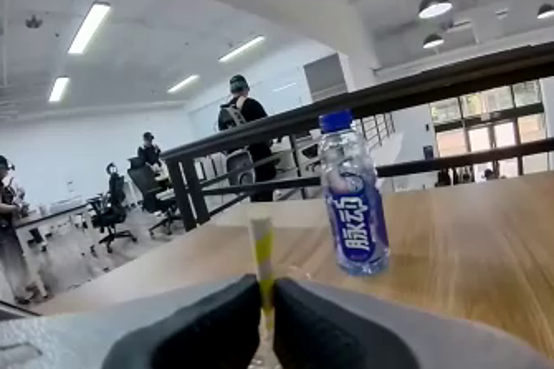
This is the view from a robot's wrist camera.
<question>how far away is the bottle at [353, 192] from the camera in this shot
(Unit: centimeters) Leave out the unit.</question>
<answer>27.5</answer>
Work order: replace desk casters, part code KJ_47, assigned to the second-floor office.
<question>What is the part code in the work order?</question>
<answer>The part code is KJ_47.</answer>
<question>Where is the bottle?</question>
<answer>The bottle is standing on the wooden tabletop, near the black railing.</answer>
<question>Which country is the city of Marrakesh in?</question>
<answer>Morocco</answer>
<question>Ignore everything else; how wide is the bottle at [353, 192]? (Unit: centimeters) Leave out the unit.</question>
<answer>6.6</answer>
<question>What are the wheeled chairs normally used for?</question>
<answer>Sitting at a desk</answer>
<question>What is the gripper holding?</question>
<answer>It is holding a thin yellow and white stick-like object.</answer>
